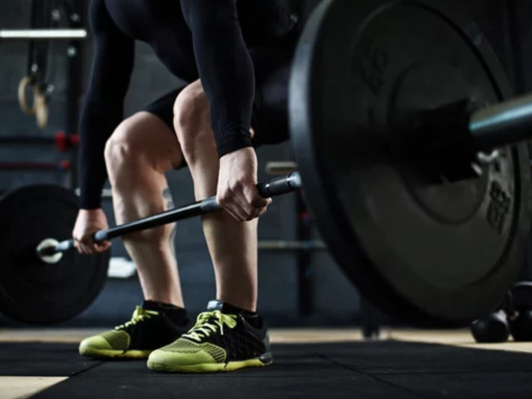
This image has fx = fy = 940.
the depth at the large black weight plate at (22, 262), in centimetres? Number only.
317.9
